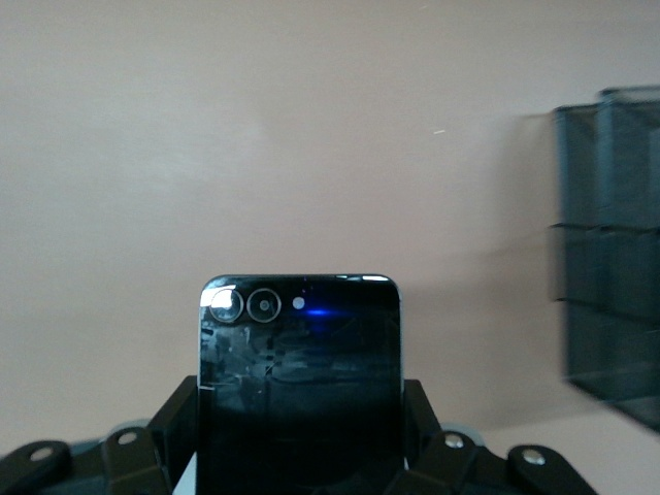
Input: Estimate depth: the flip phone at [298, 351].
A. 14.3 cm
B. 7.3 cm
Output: A. 14.3 cm
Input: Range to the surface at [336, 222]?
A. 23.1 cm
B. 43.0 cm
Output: B. 43.0 cm
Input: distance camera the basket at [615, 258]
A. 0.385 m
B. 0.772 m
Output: A. 0.385 m
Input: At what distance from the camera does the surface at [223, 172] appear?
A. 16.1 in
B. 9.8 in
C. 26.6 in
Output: A. 16.1 in
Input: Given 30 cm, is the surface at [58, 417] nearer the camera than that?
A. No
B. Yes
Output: A. No
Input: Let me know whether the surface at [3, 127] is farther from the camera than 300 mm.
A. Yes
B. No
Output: A. Yes
